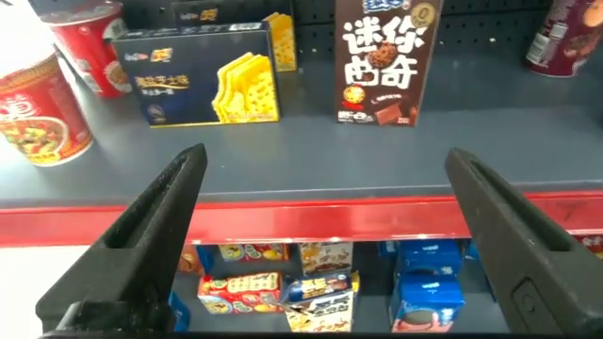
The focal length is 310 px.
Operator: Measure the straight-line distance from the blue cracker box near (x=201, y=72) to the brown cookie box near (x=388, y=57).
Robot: about 0.191 m
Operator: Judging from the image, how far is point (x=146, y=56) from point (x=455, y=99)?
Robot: about 0.349 m
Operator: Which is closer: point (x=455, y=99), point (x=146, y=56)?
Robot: point (x=146, y=56)
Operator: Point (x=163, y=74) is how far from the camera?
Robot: about 0.324 m
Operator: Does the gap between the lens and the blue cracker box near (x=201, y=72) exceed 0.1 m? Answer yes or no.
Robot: yes
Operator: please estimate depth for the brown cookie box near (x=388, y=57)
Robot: about 0.294 m
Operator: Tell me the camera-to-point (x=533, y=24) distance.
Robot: about 0.459 m
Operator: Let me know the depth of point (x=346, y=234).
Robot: about 0.274 m
